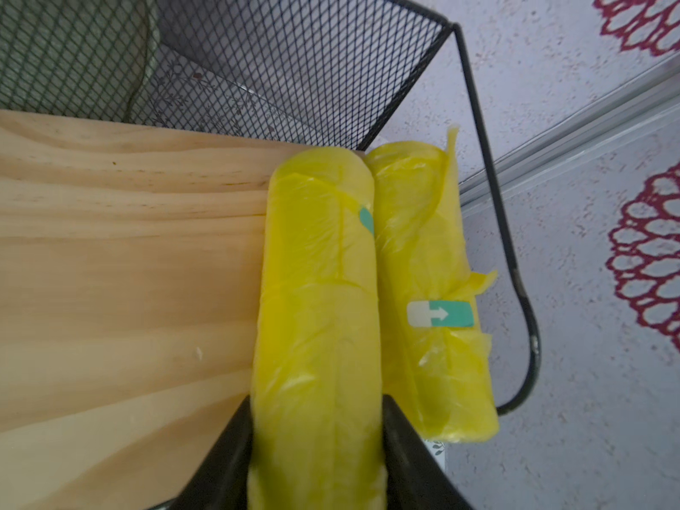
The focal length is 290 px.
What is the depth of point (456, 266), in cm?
13.2
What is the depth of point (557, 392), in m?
0.322
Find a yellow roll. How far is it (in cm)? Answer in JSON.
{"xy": [316, 463], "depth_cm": 7.3}
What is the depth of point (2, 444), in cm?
9.2
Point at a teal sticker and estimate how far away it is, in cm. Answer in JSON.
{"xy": [427, 314], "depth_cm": 12.2}
